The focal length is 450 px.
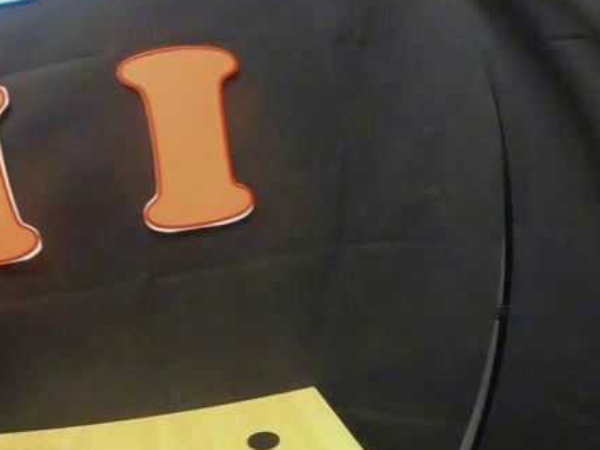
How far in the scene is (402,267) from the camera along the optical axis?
0.789m

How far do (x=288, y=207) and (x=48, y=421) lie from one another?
2.033ft

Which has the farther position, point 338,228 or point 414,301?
point 414,301

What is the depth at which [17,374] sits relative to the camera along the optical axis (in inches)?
23.42

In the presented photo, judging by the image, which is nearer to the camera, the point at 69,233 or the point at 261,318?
the point at 69,233

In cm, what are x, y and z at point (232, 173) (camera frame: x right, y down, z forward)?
(-9.6, -8.7, 64.9)

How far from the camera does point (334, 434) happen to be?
0.661 metres

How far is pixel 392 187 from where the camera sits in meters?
0.749

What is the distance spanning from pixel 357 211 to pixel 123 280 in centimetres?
40.1

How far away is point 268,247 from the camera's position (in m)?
0.704

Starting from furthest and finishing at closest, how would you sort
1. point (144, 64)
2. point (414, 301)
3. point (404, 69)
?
point (414, 301) > point (404, 69) > point (144, 64)

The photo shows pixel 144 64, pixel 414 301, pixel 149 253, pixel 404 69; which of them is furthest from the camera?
pixel 414 301

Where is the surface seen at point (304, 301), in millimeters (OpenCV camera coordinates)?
(9, 147, 758)

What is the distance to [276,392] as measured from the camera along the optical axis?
801mm

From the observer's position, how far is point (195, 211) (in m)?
0.640

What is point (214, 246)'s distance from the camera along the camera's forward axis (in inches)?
26.32

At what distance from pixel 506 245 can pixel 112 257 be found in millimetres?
732

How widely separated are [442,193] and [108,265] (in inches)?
23.07

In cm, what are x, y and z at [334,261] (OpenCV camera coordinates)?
(5.9, 6.7, 75.3)

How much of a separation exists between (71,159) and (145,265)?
0.699 feet

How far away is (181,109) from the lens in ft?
1.960

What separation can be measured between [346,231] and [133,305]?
0.377m

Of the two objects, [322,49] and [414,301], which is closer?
[322,49]
